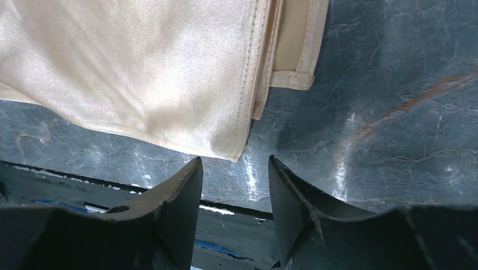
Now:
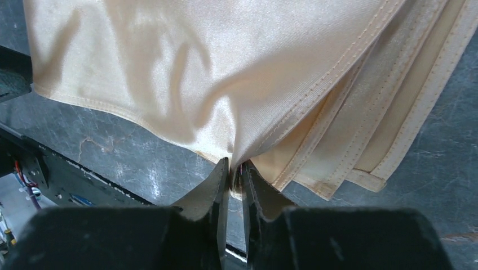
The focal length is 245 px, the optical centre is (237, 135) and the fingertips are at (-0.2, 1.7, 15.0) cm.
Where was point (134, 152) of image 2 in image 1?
[72, 131]
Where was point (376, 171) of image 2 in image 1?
[300, 66]
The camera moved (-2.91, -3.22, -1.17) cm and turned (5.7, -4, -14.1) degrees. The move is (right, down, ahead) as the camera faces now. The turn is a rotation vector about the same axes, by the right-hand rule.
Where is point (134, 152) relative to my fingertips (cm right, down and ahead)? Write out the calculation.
Match in image 1: (72, 131)
Lens distortion: small
Corrected for the turn = (72, 131) rotated by (-5.7, 4, 14.1) degrees = (99, 119)
Parallax in x = 99 - 134 = -35 px
Pixels from centre = 99 - 237 = -138 px
Depth = (focal length × move right - pixels from centre × move ahead) / parallax = (245 × (-2.91) - (-138) × (-1.17)) / (-35) = (-712.95 - 161.46) / (-35) = -874.41 / (-35) = 25.0 cm
Right of the camera = (x - centre x) × depth / focal length = (134 - 237) × 25.0 / 245 = -10.5 cm
Down from the camera = (y - centre y) × depth / focal length = (152 - 135) × 25.0 / 245 = 1.7 cm
Offset = (right, down, depth) - fingertips = (-10.5, 1.7, 25.0) - (-0.2, 1.7, 15.0) = (-10.3, 0.0, 10.0) cm
Between the fingers? no
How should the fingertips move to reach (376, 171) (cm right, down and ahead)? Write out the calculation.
Match in image 1: (300, 66)
Lens distortion: small
Corrected for the turn = (300, 66) rotated by (-5.7, 4, 14.1) degrees = (329, 110)
Parallax in y = 110 - 171 = -61 px
Pixels from centre = 110 - 135 = -25 px
Depth = (focal length × move down - pixels from centre × move ahead) / parallax = (245 × (-3.22) - (-25) × (-1.17)) / (-61) = (-788.9 - 29.25) / (-61) = -818.15 / (-61) = 13.4 cm
Right of the camera = (x - centre x) × depth / focal length = (376 - 237) × 13.4 / 245 = 7.6 cm
Down from the camera = (y - centre y) × depth / focal length = (171 - 135) × 13.4 / 245 = 2.0 cm
Offset = (right, down, depth) - fingertips = (7.6, 2.0, 13.4) - (-0.2, 1.7, 15.0) = (7.8, 0.3, -1.6) cm
Between the fingers? no
